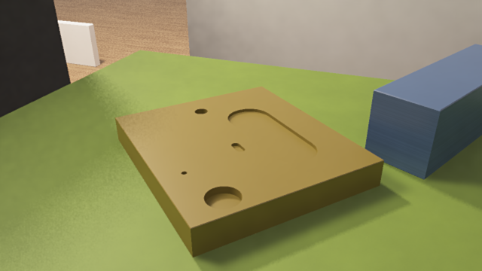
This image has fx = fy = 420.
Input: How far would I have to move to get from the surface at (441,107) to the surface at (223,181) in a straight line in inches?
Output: 8.0
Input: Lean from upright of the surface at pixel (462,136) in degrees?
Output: 0
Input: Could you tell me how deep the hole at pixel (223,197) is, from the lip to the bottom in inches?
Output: 0.3
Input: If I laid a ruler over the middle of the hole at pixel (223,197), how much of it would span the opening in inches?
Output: 1.2
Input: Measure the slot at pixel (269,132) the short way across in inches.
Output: 1.9
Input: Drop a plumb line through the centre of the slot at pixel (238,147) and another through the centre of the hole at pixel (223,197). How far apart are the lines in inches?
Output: 3.2
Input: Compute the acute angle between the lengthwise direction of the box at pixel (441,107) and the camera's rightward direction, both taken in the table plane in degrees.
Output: 42
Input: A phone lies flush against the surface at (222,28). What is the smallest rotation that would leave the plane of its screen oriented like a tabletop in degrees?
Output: 90
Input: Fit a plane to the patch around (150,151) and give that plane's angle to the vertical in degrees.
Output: 90
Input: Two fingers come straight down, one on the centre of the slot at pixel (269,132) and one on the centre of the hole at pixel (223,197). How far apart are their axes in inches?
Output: 4.6
